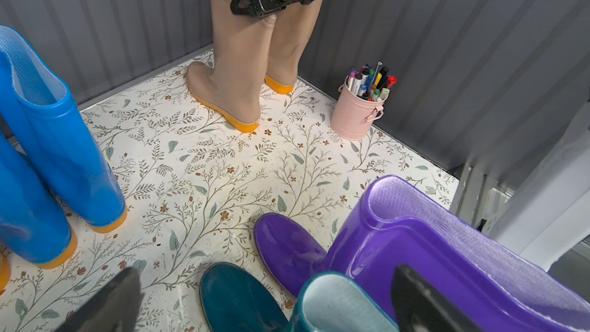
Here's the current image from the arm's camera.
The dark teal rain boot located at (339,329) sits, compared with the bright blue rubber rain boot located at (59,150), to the right in the photo.
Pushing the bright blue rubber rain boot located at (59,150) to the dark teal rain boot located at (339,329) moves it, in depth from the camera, closer
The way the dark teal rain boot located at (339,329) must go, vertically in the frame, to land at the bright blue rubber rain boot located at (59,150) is up.
